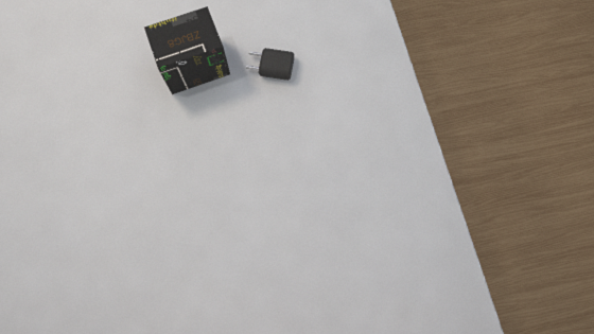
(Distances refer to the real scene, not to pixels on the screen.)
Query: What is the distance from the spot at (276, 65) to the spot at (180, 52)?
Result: Approx. 111 mm
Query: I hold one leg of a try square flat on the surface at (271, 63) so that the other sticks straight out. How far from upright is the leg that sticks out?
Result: Approx. 2°
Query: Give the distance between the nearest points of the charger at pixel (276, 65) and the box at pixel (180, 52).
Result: Approx. 19 mm
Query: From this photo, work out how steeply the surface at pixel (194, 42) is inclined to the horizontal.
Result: Approx. 0°
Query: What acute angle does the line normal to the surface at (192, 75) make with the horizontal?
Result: Approx. 0°
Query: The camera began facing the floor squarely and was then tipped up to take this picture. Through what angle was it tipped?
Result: Approx. 16°
